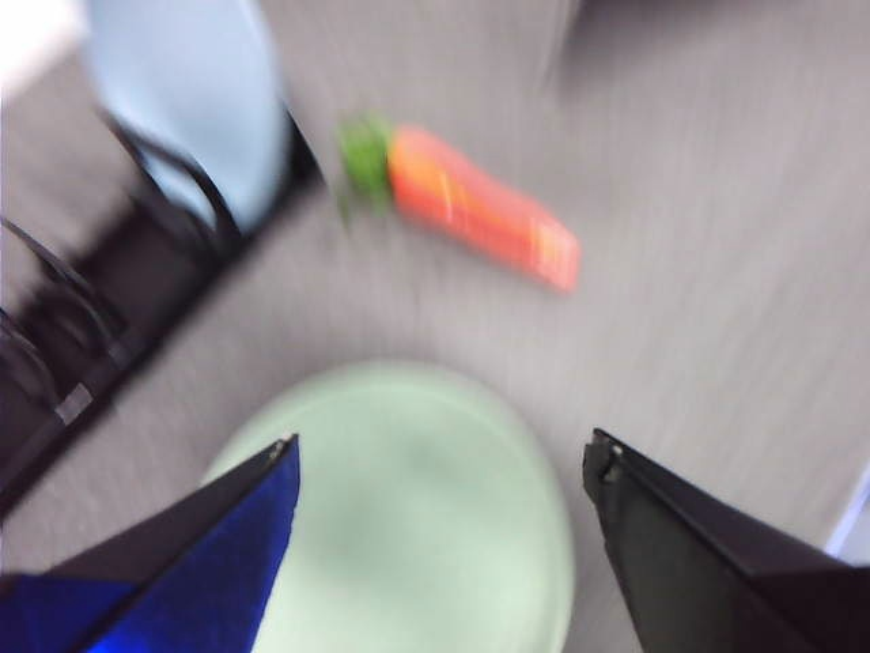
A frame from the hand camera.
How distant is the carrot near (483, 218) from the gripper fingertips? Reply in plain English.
Straight-line range from the fingertips to the carrot near (483, 218): 11 in.

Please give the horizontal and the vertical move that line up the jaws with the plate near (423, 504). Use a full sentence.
The in-plane displacement between the gripper axis and the plate near (423, 504) amounts to 0 in to the left and 5 in down.

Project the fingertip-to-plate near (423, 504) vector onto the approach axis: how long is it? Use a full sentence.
In the pointing direction, the distance still to close between the jaws and the plate near (423, 504) is 6 in.

